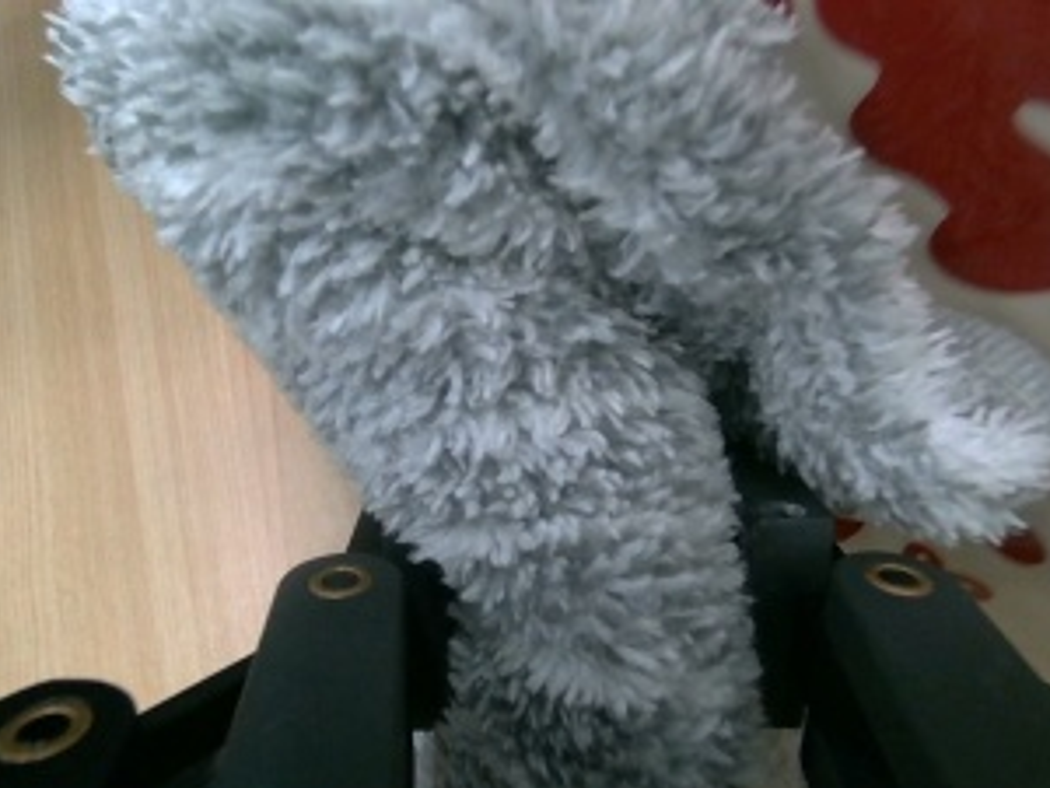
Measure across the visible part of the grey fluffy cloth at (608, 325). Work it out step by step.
Real size: about 5.7 cm
Opposite edges: (345, 461), (883, 183)
Size in the image = sqrt((883 - 345)^2 + (461 - 183)^2) = 606 px
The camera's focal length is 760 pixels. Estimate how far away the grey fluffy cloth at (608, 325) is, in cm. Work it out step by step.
Depth = focal length * real size / size in the image = 760 * 5.7 / 606 = 7.1 cm
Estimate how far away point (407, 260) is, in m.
0.069
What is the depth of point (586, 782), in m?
0.074
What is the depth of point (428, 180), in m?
0.067
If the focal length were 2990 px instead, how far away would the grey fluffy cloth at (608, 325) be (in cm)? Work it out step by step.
Depth = focal length * real size / size in the image = 2990 * 5.7 / 606 = 28.1 cm
